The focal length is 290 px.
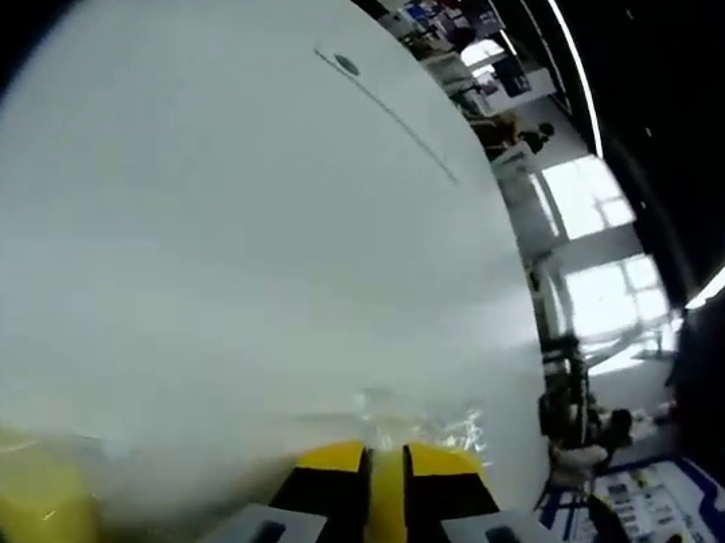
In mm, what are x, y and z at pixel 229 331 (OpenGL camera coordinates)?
(-53, -22, -102)

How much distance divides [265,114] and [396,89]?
0.313 meters

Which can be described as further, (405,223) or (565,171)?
(565,171)

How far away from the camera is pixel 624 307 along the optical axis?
2.837 metres

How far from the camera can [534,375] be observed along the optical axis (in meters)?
0.492

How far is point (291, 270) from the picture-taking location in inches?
5.37

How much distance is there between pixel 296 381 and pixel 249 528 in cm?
7.4

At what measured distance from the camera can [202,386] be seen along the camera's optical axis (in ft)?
0.282

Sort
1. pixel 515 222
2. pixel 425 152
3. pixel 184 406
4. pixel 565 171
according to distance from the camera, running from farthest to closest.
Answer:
1. pixel 565 171
2. pixel 515 222
3. pixel 425 152
4. pixel 184 406

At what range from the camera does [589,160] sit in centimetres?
365.3

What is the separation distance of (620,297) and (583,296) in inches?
25.83

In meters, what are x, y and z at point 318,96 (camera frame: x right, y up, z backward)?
(-0.041, 0.152, -0.210)

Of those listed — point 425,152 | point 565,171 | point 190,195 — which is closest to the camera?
point 190,195

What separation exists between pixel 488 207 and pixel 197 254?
23.59 inches

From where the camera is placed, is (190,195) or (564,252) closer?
(190,195)

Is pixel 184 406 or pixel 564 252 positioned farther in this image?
pixel 564 252

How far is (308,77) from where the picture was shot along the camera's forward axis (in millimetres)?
210

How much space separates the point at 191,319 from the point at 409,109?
1.378 ft

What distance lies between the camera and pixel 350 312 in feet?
0.514

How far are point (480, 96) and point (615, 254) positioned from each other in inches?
122.17

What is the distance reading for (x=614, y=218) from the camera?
3230 millimetres

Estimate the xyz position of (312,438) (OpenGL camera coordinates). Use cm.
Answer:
(-2.4, -7.4, -11.0)

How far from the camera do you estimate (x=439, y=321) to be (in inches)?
9.06
